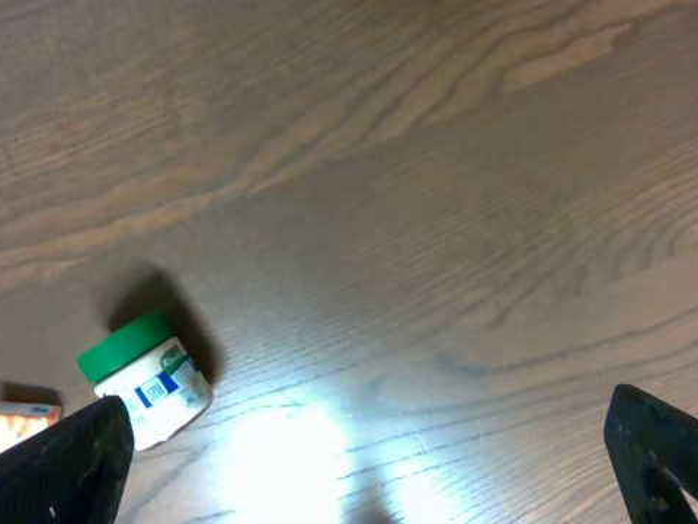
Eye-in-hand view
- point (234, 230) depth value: 38.8 centimeters
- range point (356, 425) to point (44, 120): 35.7 centimeters
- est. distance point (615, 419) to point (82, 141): 41.5 centimeters
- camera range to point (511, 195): 38.9 centimeters
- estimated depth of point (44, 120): 38.0 centimeters
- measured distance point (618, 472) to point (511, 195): 32.4 centimeters
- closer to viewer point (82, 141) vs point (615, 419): point (615, 419)
